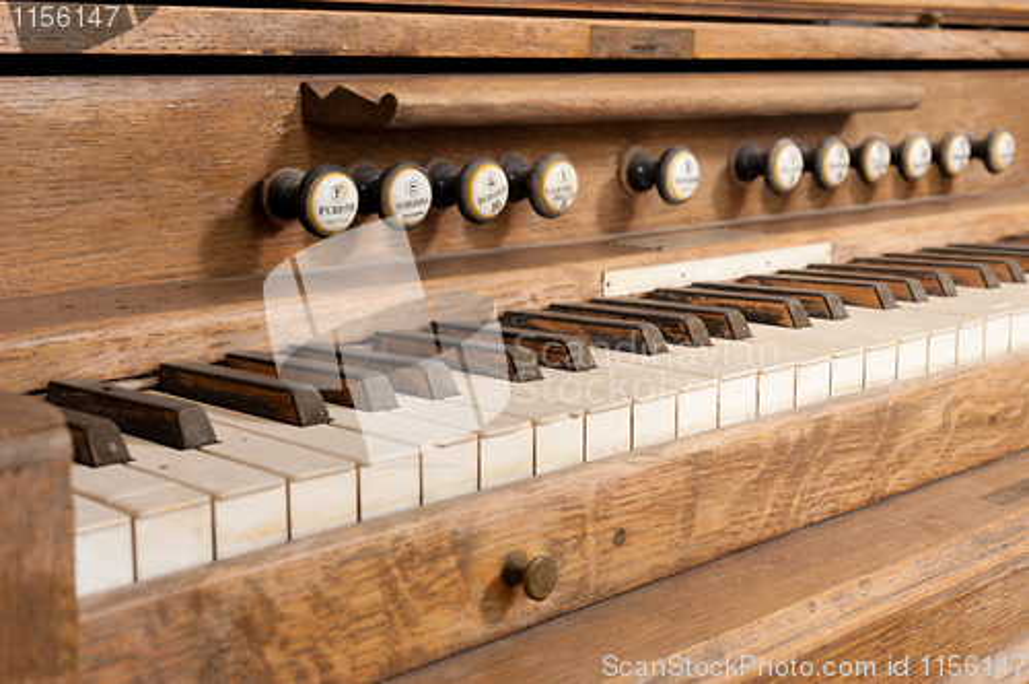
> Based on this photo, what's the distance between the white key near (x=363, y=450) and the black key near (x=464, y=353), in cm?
13.5
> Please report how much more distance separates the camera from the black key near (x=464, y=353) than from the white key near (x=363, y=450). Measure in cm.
12.6
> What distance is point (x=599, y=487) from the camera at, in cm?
66.4
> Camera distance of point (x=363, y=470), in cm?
60.2
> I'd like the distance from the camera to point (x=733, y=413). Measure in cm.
71.7
